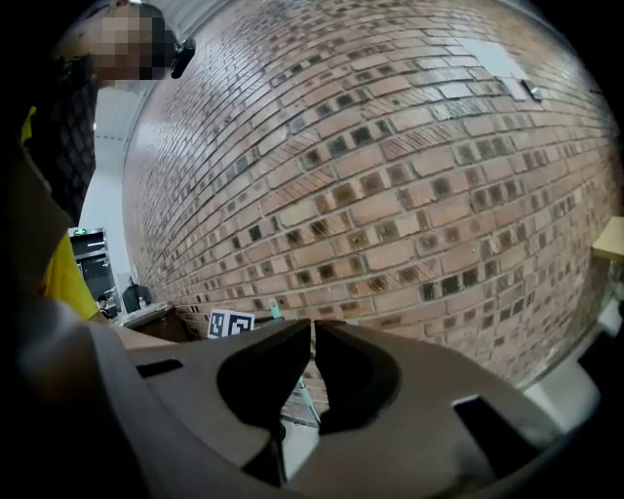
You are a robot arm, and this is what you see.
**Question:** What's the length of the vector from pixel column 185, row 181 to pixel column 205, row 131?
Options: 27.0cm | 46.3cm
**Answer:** 27.0cm

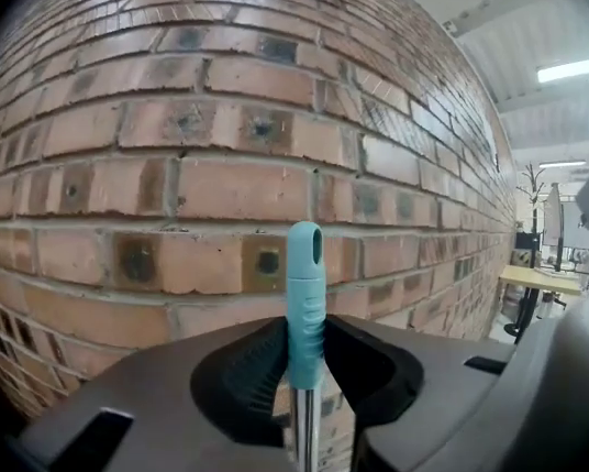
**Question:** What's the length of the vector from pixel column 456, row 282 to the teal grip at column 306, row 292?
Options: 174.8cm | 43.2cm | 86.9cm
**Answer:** 43.2cm

